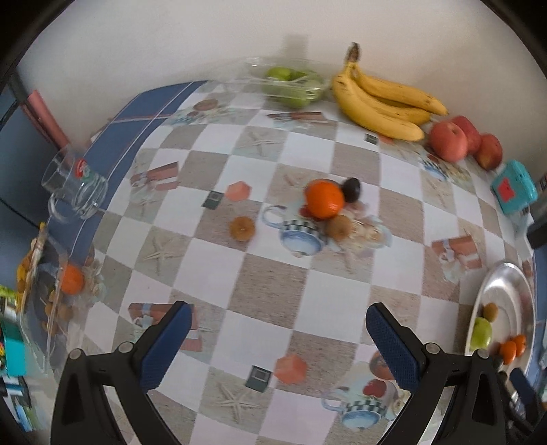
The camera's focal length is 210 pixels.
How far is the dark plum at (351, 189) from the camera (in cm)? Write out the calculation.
Physical size ≈ 2.8 cm
Opposite edges: (347, 178), (356, 202)
Apparent size = √((356 - 347)² + (202 - 178)²) = 26 px
Distance from the camera = focal length · physical size / apparent size = 210 · 2.8 / 26 = 22.6 cm
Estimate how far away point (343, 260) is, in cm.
21.0
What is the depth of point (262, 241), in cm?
22.1
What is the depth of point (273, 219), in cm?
23.0
